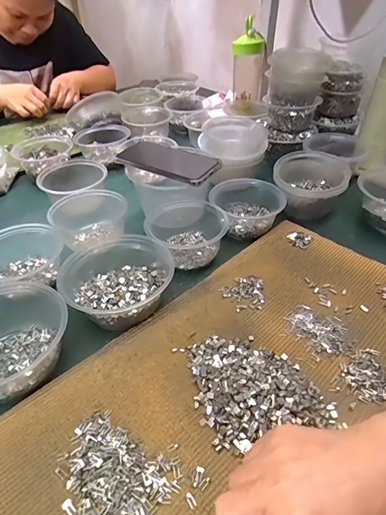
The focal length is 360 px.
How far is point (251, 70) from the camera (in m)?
0.85
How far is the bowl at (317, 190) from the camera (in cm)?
59.7
